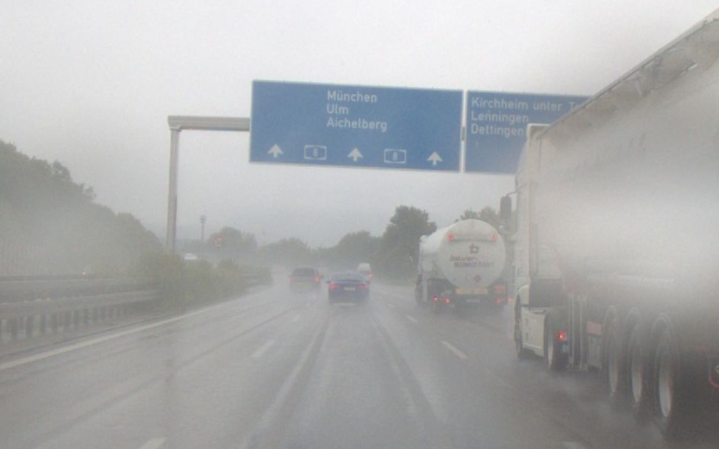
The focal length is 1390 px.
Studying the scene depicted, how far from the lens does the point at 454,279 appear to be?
48212 millimetres

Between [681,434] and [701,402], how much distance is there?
0.90ft

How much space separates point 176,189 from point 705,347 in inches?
2235

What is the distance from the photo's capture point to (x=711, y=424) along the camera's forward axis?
9896 mm

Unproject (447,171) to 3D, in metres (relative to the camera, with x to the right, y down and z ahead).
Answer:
(4.15, -2.42, 66.01)

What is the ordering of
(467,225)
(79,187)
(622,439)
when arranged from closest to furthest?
(622,439)
(467,225)
(79,187)

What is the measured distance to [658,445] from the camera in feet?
32.6

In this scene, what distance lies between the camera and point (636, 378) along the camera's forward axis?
10.1 m

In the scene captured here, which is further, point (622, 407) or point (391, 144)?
point (391, 144)

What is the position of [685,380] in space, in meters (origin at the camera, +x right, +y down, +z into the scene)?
(2.36, 1.07, 9.96)

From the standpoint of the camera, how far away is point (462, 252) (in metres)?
48.2

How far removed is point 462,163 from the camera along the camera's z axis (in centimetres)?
6604

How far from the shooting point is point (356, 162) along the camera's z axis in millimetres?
65895

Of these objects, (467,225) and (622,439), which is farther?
(467,225)

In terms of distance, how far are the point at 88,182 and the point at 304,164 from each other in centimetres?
1005

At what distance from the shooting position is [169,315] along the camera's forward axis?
6524cm

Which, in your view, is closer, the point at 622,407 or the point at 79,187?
the point at 622,407

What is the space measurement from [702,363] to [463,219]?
38.1 meters

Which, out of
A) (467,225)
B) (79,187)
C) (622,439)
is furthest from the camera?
(79,187)

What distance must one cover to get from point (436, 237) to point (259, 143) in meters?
19.4

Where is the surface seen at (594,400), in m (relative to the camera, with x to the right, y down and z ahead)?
(1.71, 1.22, 10.08)

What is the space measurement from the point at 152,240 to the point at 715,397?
56712mm

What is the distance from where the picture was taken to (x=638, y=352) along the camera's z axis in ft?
33.3
